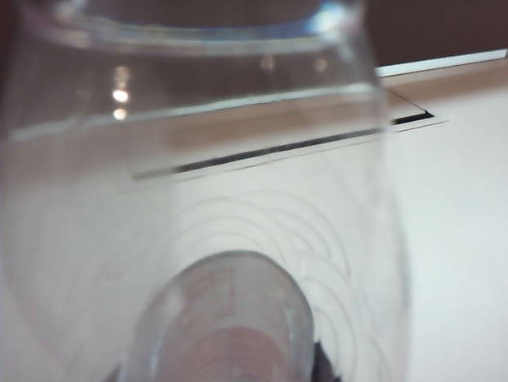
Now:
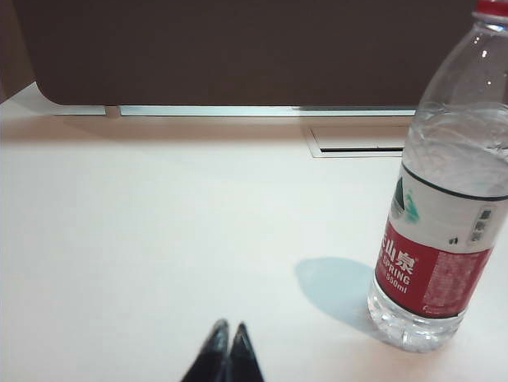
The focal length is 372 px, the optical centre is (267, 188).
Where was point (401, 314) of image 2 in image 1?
out of view
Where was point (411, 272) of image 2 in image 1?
out of view
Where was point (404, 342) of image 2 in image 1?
out of view
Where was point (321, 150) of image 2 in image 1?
[133, 176]
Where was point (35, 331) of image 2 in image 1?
out of view
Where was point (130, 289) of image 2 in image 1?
out of view
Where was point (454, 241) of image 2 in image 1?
out of view
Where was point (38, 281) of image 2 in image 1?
out of view
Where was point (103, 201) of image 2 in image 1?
out of view
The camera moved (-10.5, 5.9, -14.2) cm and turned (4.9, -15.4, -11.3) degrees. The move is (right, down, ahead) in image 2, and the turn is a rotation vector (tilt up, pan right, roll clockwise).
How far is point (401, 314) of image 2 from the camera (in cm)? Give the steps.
In image 1: out of view, so can't triangulate
Depth: about 24.6 cm
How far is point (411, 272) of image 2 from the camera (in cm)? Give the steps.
In image 1: out of view, so can't triangulate
Depth: about 22.7 cm
